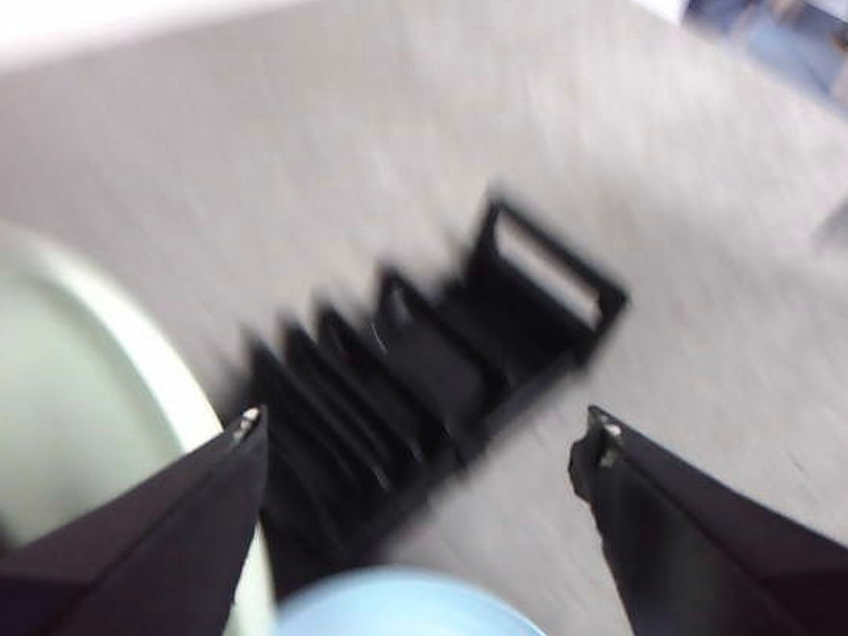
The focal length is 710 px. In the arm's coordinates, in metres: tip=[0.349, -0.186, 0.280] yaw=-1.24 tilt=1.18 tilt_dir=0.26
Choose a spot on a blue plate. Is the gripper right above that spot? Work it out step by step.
Blue plate: pixel (415, 622)
Spot straight below the gripper: below the image
Error right in the image ≈ 0.033 m
Error up in the image ≈ 0.068 m
Image right, in the arm's axes = (cos(yaw), sin(yaw)) = (cos(-1.24), sin(-1.24)) = (0.325, -0.946)
Image up, in the arm's axes = (-sin(yaw), cos(yaw)) = (0.946, 0.325)
Move = error right × image right + error up × image up = 0.033 × (0.325, -0.946) + 0.068 × (0.946, 0.325) = (0.075, -0.009) m
Goal = tip + move = (0.349, -0.186) + (0.075, -0.009) = (0.424, -0.195) m
Distance to move = √(0.075² + (-0.009)²) = 0.076 m
Lined up (within 0.02 m)? 0.076 ≥ 0.02, so no
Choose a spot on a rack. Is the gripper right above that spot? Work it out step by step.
Rack: pixel (431, 367)
Spot straight below the gripper: below the image
Error right in the image ≈ 0.038 m
Error up in the image ≈ 0.208 m
Image right, in the arm's axes = (cos(yaw), sin(yaw)) = (cos(-1.24), sin(-1.24)) = (0.325, -0.946)
Image up, in the arm's axes = (-sin(yaw), cos(yaw)) = (0.946, 0.325)
Move = error right × image right + error up × image up = 0.038 × (0.325, -0.946) + 0.208 × (0.946, 0.325) = (0.209, 0.032) m
Goal = tip + move = (0.349, -0.186) + (0.209, 0.032) = (0.558, -0.154) m
Distance to move = √(0.209² + 0.032²) = 0.211 m
Lined up (within 0.02 m)? 0.211 ≥ 0.02, so no
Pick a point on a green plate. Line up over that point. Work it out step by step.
Green plate: pixel (42, 382)
Spot straight below the gripper: below the image
Error right in the image ≈ -0.140 m
Error up in the image ≈ 0.115 m
Image right, in the arm's axes = (cos(yaw), sin(yaw)) = (cos(-1.24), sin(-1.24)) = (0.325, -0.946)
Image up, in the arm's axes = (-sin(yaw), cos(yaw)) = (0.946, 0.325)
Move = error right × image right + error up × image up = -0.140 × (0.325, -0.946) + 0.115 × (0.946, 0.325) = (0.063, 0.170) m
Goal = tip + move = (0.349, -0.186) + (0.063, 0.170) = (0.412, -0.016) m
Distance to move = √(0.063² + 0.170²) = 0.181 m
Lined up before moving (within 0.02 m)? 0.181 ≥ 0.02, so no
